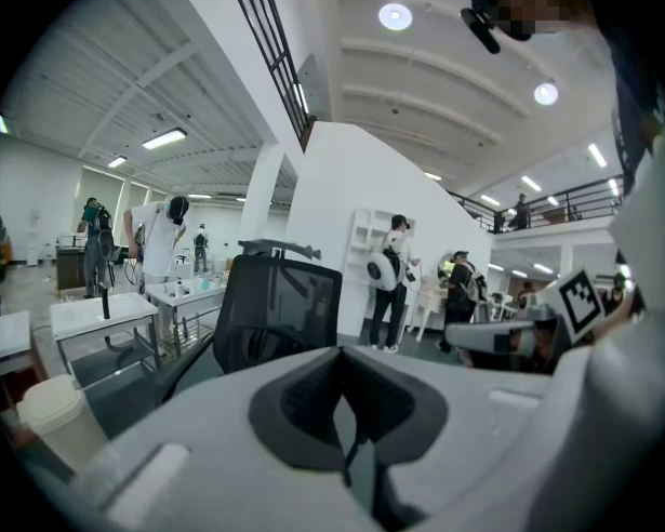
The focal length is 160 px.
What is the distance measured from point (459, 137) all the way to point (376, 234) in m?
5.63

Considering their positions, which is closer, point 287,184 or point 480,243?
point 480,243

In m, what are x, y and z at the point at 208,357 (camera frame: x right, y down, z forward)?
(-1.228, 0.900, 1.260)

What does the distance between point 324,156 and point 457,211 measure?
276.1 centimetres

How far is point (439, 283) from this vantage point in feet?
8.24

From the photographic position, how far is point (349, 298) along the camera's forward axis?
2263 mm

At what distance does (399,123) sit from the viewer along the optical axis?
4.41 metres

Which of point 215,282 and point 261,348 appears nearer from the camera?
point 261,348

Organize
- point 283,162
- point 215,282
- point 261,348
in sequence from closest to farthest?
point 261,348, point 215,282, point 283,162

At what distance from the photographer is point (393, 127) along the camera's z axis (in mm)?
4631

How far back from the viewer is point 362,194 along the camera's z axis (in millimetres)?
2672

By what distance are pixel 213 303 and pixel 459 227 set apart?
155.47 inches

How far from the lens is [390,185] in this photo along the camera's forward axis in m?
2.66

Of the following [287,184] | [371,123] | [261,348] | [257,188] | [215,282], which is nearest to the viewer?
[261,348]

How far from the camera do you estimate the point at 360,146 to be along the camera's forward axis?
106.58 inches

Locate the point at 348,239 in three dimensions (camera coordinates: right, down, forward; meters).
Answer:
(0.266, -0.437, 2.647)

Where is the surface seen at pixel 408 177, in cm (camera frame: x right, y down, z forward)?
(139.8, -164.1, 265.5)

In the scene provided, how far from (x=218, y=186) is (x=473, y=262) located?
6.78 m

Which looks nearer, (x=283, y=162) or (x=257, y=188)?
(x=257, y=188)

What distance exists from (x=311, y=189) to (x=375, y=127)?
474.7 centimetres

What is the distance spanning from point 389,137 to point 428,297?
20.833ft

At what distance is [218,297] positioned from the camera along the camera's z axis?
4.860ft

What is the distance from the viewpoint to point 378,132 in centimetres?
505.5
